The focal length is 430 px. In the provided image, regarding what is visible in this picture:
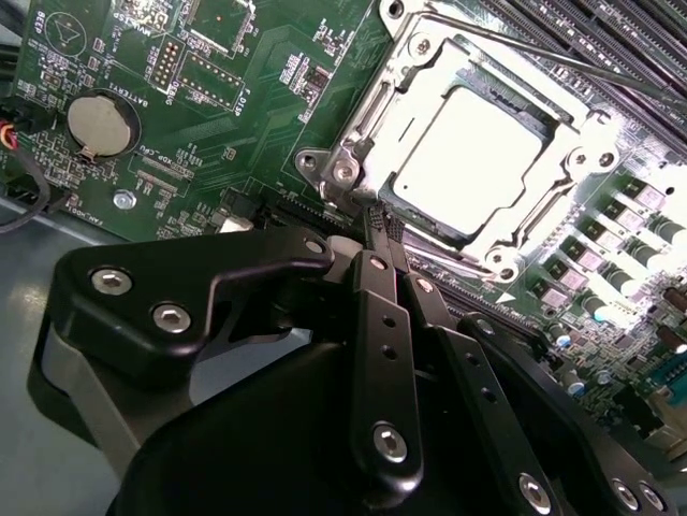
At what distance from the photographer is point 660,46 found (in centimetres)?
13.6

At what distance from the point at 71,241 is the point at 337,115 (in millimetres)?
107

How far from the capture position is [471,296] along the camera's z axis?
7.16 inches

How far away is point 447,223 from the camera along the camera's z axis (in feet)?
0.52

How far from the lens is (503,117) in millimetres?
140

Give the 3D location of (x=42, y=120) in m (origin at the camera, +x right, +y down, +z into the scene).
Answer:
(-0.098, -0.044, 0.138)

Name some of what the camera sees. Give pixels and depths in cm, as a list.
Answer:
- cpu cover [369,117]: 13.9 cm
- thin locking lever [575,66]: 13.7 cm

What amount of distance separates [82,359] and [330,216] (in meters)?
0.10

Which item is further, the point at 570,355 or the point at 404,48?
the point at 570,355

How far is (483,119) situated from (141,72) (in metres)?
0.11

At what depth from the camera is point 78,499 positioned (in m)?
0.24

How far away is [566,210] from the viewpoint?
0.16 meters

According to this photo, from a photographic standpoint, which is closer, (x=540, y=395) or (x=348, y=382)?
(x=348, y=382)

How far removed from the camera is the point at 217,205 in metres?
0.16

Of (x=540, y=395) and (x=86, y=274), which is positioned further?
(x=540, y=395)

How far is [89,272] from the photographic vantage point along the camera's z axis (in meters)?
0.07

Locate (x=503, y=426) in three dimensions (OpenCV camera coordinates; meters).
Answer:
(0.030, 0.031, 0.077)
